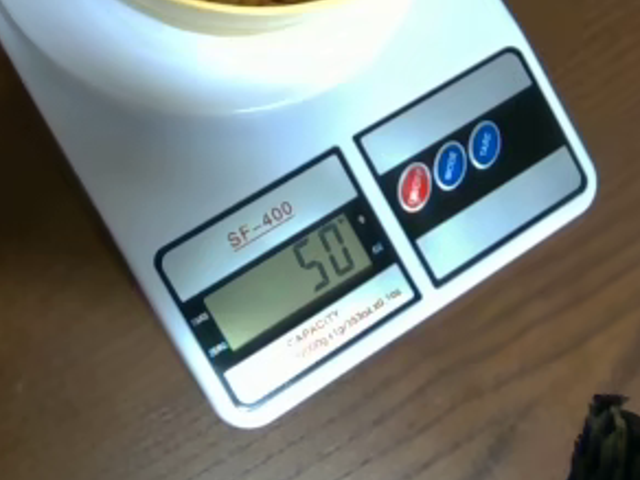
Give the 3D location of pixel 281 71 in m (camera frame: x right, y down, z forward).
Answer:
(-0.012, -0.051, 0.211)

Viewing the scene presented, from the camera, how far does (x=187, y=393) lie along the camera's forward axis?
226mm

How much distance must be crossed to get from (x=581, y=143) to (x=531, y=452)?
112mm

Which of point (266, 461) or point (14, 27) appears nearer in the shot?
point (14, 27)

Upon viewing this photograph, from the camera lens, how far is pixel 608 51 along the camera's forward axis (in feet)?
0.921

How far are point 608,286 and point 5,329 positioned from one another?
20.7cm

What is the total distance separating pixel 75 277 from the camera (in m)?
0.222

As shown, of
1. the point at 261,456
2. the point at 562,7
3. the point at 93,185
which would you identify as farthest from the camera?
the point at 562,7

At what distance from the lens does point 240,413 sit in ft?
0.701

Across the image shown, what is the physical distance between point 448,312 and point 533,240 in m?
0.037

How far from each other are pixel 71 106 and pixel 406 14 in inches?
4.41

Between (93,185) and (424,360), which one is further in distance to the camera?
(424,360)

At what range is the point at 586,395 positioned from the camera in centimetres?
26.0

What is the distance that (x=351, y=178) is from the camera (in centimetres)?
22.6

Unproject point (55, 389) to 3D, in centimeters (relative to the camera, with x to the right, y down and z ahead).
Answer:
(-8.2, 4.6, 21.6)

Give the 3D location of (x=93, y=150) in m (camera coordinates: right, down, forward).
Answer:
(-0.068, -0.027, 0.205)

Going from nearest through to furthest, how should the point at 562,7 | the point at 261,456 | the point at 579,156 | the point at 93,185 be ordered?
1. the point at 93,185
2. the point at 261,456
3. the point at 579,156
4. the point at 562,7

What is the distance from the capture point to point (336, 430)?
23.7 cm

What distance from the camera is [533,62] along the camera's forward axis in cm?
24.7

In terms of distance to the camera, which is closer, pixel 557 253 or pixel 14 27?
pixel 14 27

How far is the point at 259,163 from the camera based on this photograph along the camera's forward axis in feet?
0.712

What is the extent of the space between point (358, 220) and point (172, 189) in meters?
0.059

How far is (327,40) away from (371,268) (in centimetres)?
7.2
